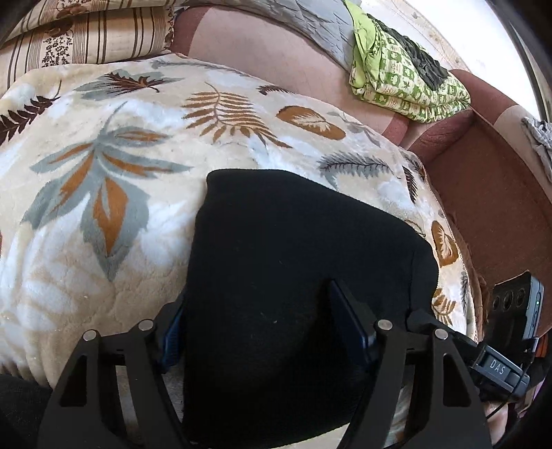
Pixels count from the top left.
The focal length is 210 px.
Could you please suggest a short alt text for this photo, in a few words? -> Gripper at black fabric on leaf-print blanket
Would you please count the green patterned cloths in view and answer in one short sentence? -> There is one green patterned cloth.
Is distance camera to the cream leaf-print blanket at pixel (x=103, y=180) smaller than 2.1 inches? -> No
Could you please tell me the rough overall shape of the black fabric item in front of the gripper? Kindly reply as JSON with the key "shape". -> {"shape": "roughly rectangular with rounded corners"}
